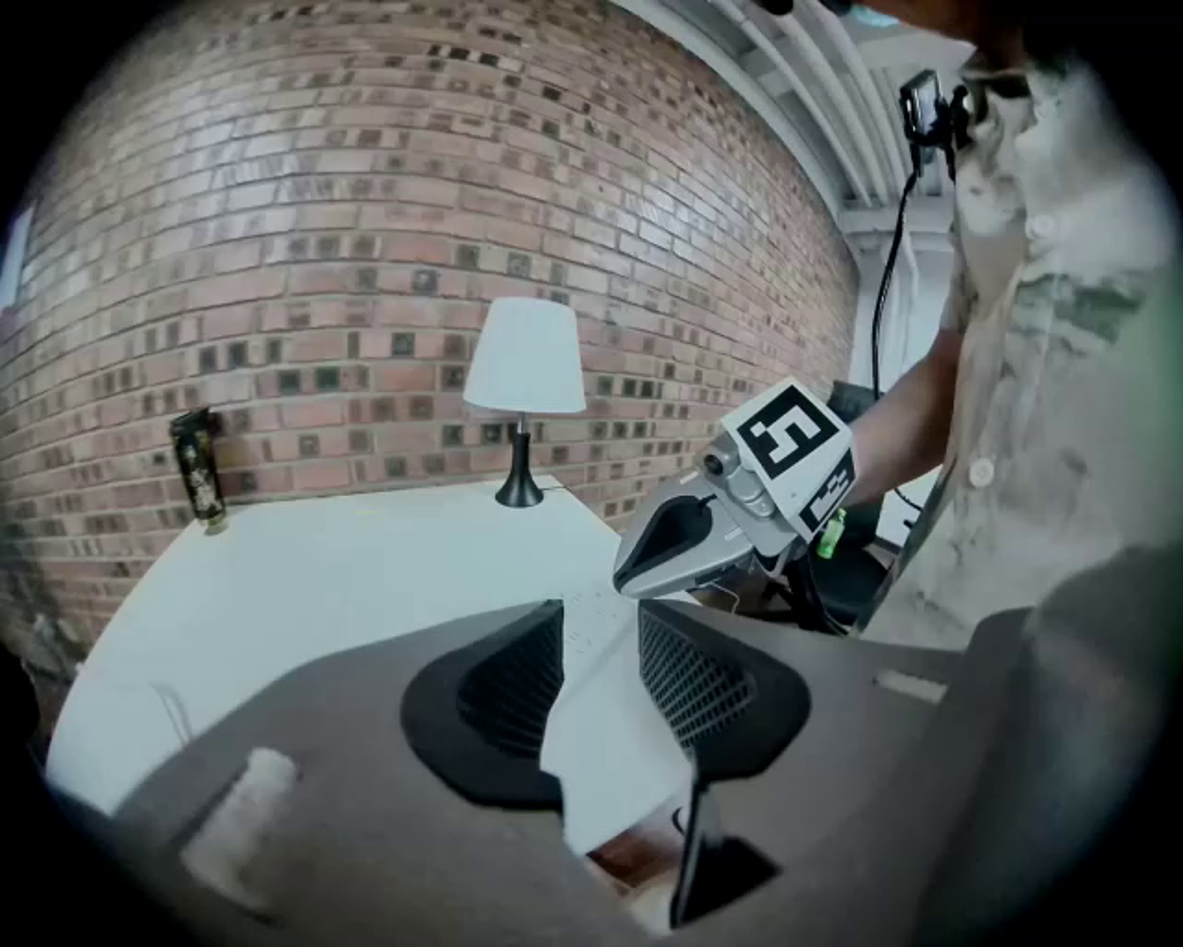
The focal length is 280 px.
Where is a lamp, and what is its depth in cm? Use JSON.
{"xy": [522, 389], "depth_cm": 40.0}
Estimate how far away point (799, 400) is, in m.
0.166
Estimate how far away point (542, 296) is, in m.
0.524
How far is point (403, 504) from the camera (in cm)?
45.1
